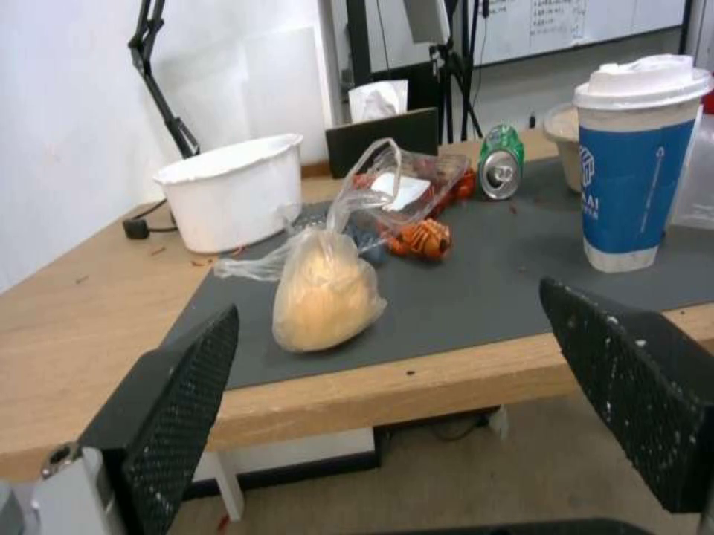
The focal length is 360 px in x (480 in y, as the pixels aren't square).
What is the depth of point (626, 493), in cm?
102.2
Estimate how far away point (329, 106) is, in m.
0.807
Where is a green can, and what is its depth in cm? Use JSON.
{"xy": [499, 161], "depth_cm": 49.2}
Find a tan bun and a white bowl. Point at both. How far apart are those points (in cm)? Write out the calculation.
Tan bun: at (324, 293), depth ≈ 27.5 cm
White bowl: at (233, 189), depth ≈ 48.4 cm
Offset in the image plane ≈ 16.7 cm
Depth offset = 48.4 - 27.5 = 20.9 cm
Total distance = √(offset in the image plane² + depth offset²) = √(16.7² + 20.9²) = 26.8 cm
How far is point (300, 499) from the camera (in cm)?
117.0
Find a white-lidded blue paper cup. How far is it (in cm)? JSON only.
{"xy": [635, 159], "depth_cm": 27.9}
